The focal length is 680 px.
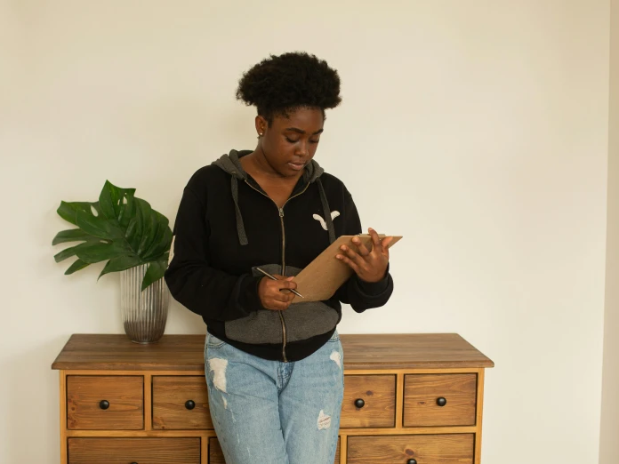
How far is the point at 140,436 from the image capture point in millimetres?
2254

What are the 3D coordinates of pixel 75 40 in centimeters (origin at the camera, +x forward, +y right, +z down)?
(256, -88, -72)

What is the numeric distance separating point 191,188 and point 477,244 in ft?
4.34

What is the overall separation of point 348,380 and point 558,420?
43.6 inches

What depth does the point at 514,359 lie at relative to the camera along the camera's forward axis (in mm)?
2813

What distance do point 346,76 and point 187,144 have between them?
67 cm

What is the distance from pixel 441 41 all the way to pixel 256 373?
5.10ft

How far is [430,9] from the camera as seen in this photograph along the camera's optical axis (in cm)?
269

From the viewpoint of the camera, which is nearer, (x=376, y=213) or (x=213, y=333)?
(x=213, y=333)

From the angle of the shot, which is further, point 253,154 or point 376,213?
point 376,213

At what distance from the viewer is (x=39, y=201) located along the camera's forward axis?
8.48ft

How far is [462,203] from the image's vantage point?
2.75 m

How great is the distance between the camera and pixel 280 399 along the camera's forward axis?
1.92 m

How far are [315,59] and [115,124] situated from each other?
40.8 inches

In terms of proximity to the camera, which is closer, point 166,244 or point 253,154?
point 253,154

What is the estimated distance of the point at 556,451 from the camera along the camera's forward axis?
286cm

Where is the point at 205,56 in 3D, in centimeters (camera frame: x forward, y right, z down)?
(261, -40, -67)

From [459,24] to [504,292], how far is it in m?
1.10

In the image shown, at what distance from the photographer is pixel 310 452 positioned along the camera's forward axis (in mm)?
1869

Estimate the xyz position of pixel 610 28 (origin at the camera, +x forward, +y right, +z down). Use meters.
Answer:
(2.75, 1.22, -0.83)

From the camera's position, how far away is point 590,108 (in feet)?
9.11
